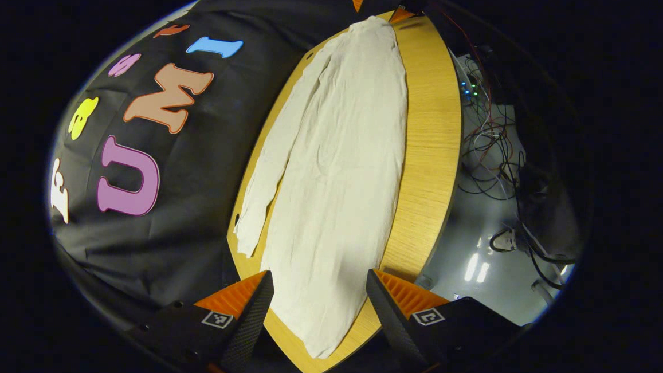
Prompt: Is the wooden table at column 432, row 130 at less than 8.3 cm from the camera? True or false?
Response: false

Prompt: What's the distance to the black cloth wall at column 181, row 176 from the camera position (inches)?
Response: about 20.2 in

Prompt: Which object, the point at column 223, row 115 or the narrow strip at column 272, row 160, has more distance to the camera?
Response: the point at column 223, row 115

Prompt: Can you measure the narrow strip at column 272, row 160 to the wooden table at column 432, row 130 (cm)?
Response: about 37.7 cm

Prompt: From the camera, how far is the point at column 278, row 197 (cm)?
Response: about 34.1 cm

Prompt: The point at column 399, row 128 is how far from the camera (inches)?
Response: about 6.4 in

